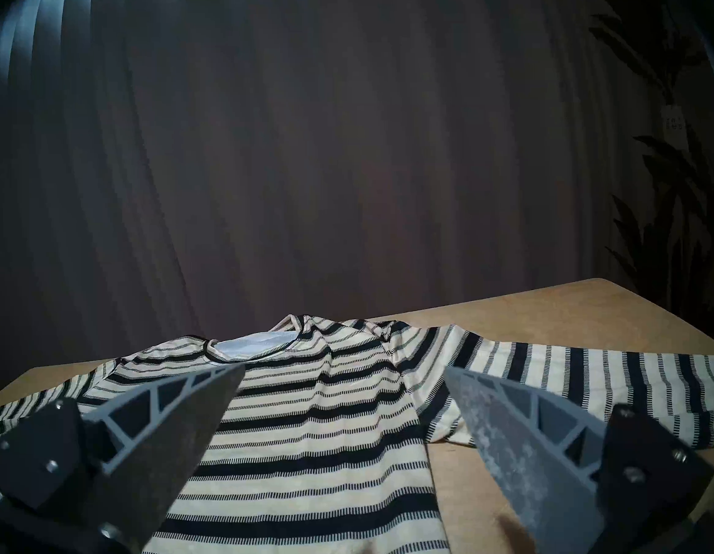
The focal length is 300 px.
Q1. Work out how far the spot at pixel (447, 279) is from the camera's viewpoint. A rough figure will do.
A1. 106 centimetres

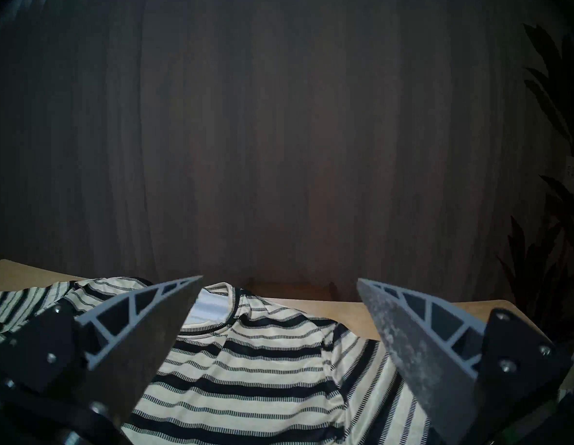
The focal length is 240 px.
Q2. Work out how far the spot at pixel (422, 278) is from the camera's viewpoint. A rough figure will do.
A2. 101 centimetres

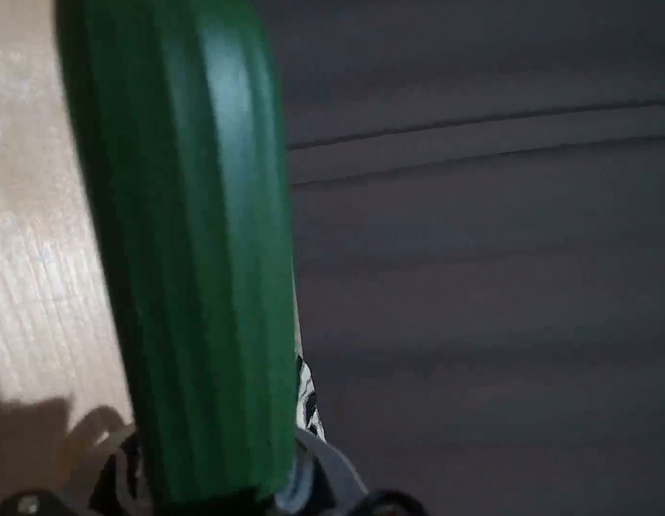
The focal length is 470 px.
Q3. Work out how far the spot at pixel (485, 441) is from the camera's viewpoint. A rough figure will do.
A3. 112 centimetres

